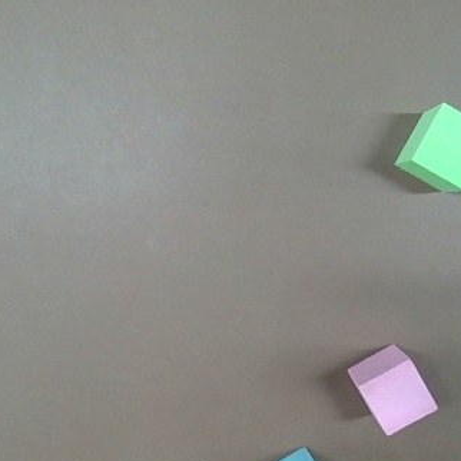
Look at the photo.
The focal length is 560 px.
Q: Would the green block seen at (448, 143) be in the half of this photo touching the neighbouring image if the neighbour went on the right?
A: yes
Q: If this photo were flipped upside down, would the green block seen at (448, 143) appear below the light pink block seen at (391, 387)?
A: yes
